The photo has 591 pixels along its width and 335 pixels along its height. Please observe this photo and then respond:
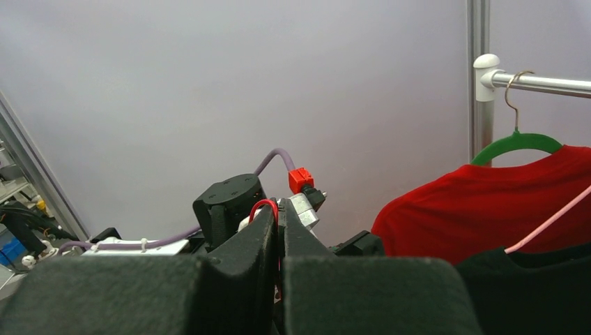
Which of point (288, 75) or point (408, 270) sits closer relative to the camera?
point (408, 270)

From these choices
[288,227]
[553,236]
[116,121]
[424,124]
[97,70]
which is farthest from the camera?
[424,124]

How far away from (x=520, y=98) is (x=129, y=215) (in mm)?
936

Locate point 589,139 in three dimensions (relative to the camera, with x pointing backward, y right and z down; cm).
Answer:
(-52.4, 52.3, -4.7)

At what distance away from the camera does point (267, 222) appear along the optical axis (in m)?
0.11

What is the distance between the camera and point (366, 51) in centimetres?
66.9

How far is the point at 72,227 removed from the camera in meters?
0.72

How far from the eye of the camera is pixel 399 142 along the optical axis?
2.496ft

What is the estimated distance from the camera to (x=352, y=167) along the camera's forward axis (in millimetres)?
769

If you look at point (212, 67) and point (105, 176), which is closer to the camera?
point (212, 67)

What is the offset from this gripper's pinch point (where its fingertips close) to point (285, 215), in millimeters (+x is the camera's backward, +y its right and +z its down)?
(32, 3, 0)

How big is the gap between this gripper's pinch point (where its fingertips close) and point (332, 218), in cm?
68.6

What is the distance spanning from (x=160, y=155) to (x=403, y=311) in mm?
737

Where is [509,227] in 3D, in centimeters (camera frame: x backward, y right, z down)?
(-44.5, 32.6, 9.2)

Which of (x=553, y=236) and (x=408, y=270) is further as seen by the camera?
(x=553, y=236)

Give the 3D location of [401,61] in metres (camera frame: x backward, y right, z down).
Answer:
(-0.687, 0.251, -0.241)

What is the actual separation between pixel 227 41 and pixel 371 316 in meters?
0.67

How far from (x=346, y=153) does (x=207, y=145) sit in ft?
1.11

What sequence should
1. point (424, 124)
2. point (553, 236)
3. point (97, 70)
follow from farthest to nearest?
point (424, 124) → point (97, 70) → point (553, 236)

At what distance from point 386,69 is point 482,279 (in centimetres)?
50.1

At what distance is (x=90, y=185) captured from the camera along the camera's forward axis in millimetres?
698

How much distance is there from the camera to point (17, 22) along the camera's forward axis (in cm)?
56.4

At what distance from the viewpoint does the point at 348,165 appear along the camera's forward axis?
76.5 centimetres

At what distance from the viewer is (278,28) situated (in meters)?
0.63

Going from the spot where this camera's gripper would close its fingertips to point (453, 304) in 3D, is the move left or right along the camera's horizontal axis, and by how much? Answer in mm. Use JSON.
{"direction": "right", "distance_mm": 22}

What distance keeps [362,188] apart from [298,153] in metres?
0.20

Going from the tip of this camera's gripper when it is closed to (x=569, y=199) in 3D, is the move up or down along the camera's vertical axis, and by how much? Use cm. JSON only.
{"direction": "down", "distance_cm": 2.7}
